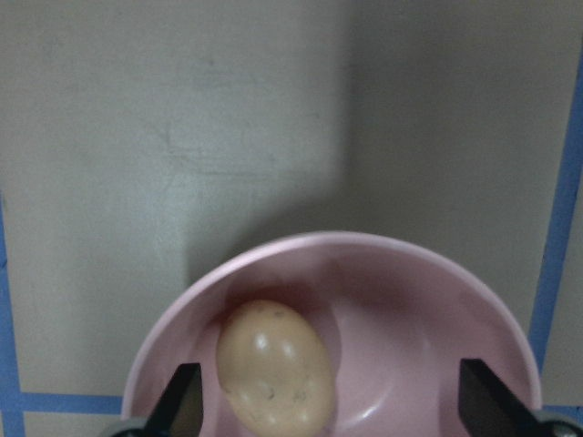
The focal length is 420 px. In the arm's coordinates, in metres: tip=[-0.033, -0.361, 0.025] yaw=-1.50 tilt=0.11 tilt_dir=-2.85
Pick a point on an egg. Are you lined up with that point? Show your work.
Egg: at (274, 368)
Where the gripper would land: (326, 371)
Gap right in the picture ≈ -0.020 m
Gap up in the picture ≈ 0.006 m
Picture right, in the arm's axes = (cos(yaw), sin(yaw)) = (cos(-1.50), sin(-1.50)) = (0.071, -0.997)
Picture up, in the arm's axes = (-sin(yaw), cos(yaw)) = (0.997, 0.071)
Move = gap right · picture right + gap up · picture up = -0.020 · (0.071, -0.997) + 0.006 · (0.997, 0.071) = (0.005, 0.020) m
Target = tip + move = (-0.033, -0.361) + (0.005, 0.020) = (-0.028, -0.341) m
Distance to move = √(0.005² + 0.020²) = 0.021 m
Lined up (within 0.02 m)? 0.021 ≥ 0.02, so no
